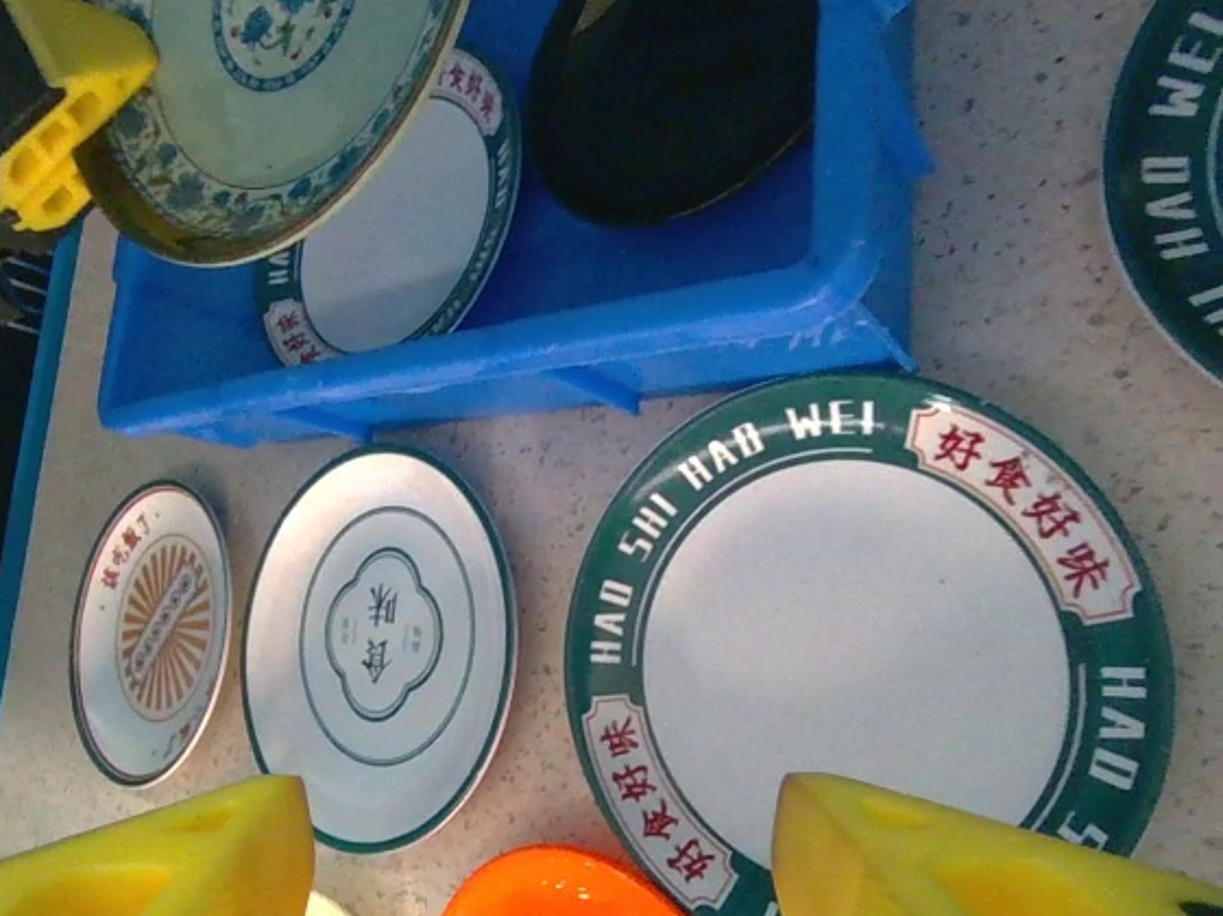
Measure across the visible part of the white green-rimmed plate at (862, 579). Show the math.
Actual size ≈ 17.8 cm
Edges: (576, 739), (1138, 556)
Apparent size = √((1138 − 576)² + (739 − 556)²) = 591 px
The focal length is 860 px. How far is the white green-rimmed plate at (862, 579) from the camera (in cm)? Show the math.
Distance = focal length × actual size ÷ apparent size = 860 × 17.8 ÷ 591 = 25.9 cm
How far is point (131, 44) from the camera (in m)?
0.242
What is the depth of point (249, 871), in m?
0.075
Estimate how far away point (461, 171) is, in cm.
39.8
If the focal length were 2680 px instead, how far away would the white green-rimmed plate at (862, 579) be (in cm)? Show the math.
Distance = focal length × actual size ÷ apparent size = 2680 × 17.8 ÷ 591 = 80.7 cm
